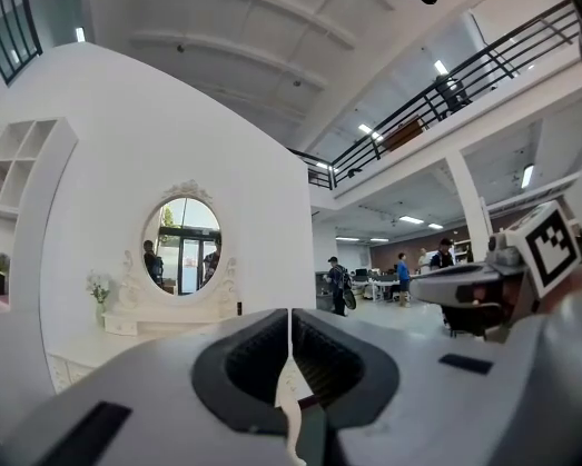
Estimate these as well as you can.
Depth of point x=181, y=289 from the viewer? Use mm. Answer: 798 millimeters.
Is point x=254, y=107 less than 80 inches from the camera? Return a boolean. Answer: False
